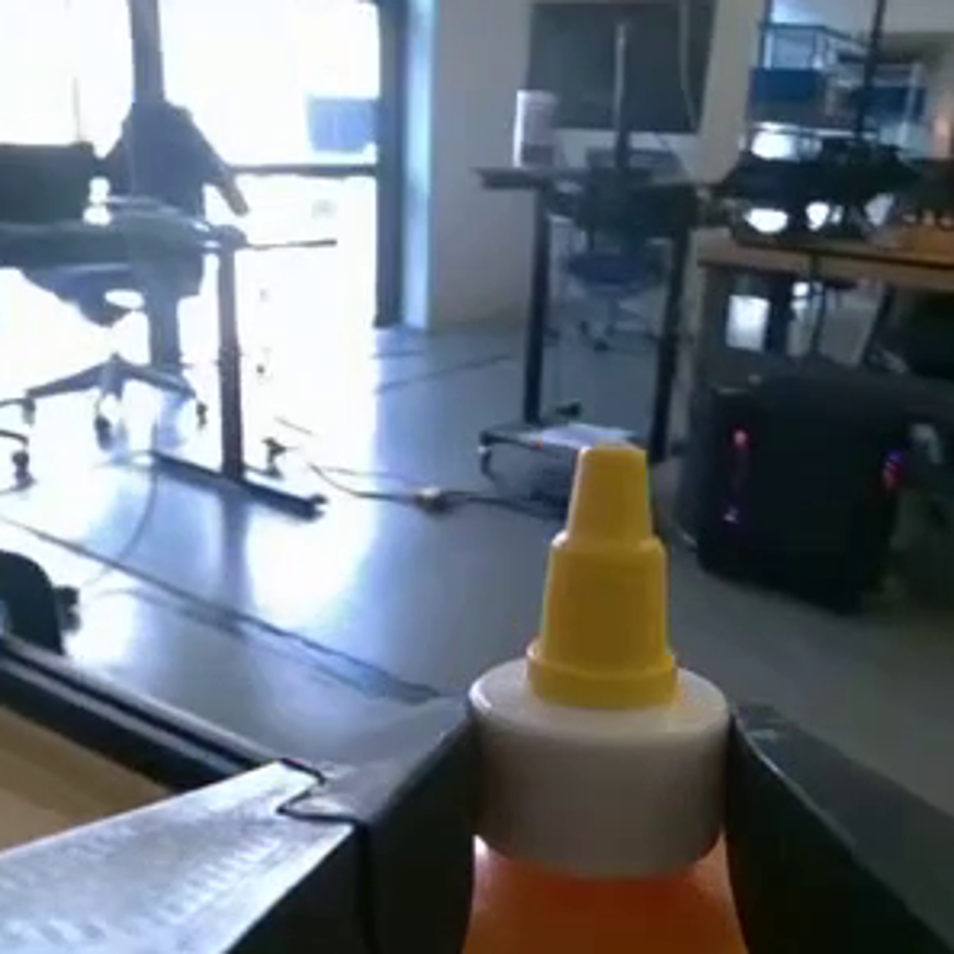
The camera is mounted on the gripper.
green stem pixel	Can't see any green stem.
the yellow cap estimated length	2.5 centimeters.
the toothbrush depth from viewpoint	Not in frame.
